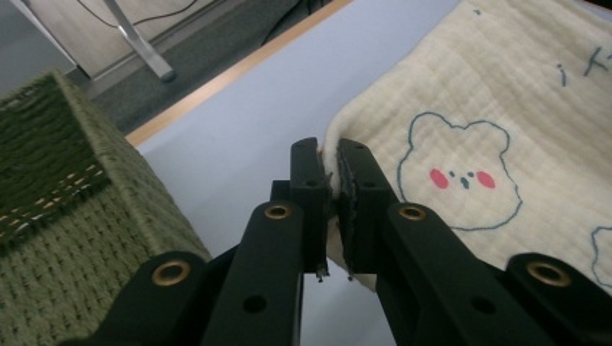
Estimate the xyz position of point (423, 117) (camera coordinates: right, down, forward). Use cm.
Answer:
(6.5, -3.1, 17.3)

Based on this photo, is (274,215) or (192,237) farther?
(192,237)

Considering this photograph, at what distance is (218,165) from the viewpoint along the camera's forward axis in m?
0.311

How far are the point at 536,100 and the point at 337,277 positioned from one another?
0.183m

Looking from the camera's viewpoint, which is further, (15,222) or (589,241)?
(15,222)

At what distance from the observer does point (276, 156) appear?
30.9 centimetres

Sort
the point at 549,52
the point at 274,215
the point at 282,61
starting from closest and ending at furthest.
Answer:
the point at 274,215 → the point at 549,52 → the point at 282,61

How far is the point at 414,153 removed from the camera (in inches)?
6.63

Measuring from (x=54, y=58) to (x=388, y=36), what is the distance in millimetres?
1468

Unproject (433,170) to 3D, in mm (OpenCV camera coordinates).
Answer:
(70, -1, 171)

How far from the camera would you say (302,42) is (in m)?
0.384

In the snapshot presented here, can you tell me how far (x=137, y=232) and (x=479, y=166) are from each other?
0.910ft

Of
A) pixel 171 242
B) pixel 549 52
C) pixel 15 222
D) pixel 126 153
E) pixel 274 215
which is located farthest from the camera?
pixel 15 222

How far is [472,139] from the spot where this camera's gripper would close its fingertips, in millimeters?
124

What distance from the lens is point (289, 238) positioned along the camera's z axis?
0.068 meters

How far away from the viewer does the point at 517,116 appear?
0.650 ft

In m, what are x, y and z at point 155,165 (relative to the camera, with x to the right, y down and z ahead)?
(-0.154, -0.008, 0.319)

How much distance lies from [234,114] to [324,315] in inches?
8.69

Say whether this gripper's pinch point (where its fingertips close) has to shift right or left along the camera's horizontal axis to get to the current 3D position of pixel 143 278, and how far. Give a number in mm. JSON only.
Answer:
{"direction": "left", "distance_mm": 35}

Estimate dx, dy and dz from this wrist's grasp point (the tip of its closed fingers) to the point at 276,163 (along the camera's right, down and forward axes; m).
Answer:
(-0.033, -0.005, 0.197)

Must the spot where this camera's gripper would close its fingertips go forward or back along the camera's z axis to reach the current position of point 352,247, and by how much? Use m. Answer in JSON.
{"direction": "back", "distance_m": 0.021}

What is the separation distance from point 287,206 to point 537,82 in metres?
0.201

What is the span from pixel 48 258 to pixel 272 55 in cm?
30.7

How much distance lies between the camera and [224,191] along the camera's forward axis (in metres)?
0.295

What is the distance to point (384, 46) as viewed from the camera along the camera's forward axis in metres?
0.364

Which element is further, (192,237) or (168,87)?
(168,87)

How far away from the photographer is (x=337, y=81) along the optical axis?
0.347 m
